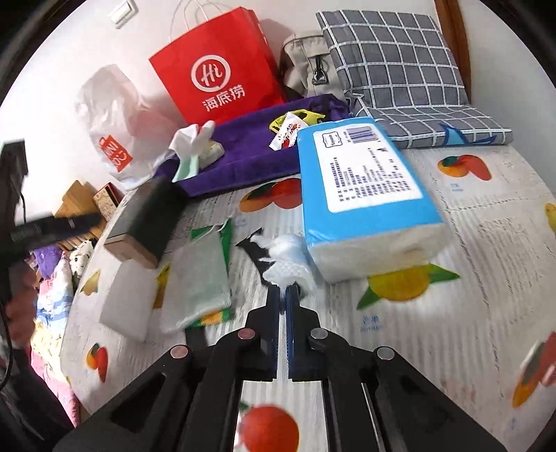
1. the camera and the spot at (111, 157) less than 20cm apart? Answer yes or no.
No
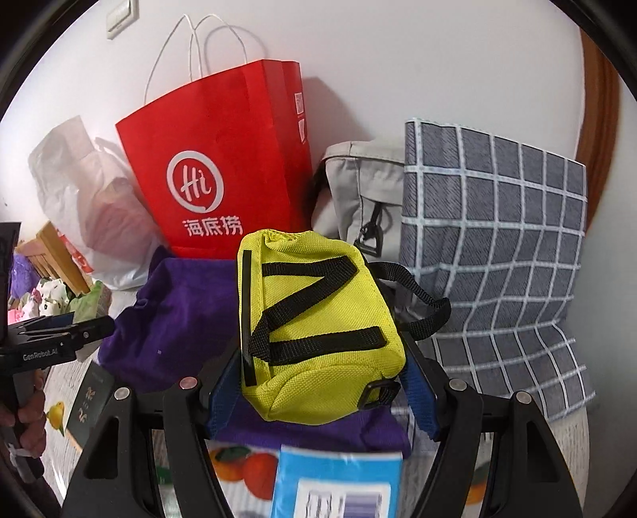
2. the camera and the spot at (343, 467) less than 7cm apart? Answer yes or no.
No
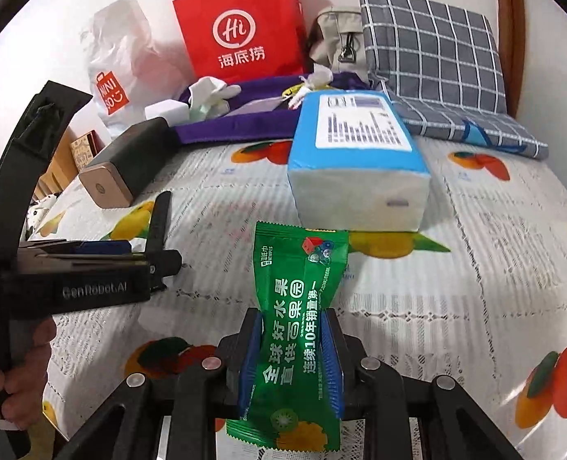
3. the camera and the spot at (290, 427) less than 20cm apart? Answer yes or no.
Yes
